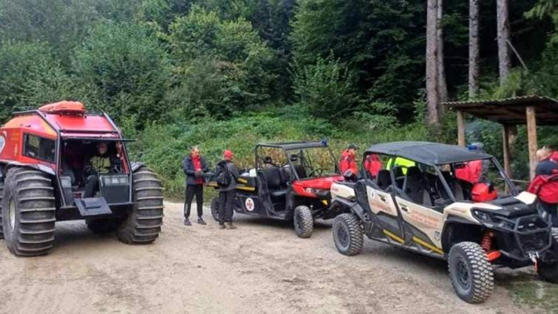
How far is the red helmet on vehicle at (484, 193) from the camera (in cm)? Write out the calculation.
Endpoints: (470, 192), (498, 192)
Physical span ≈ 36.7 cm
Span in the image = 498 - 470 = 28 px
Focal length ≈ 570 px
Distance = focal length * physical span / span in the image = 570 * 36.7 / 28 = 747.1 cm
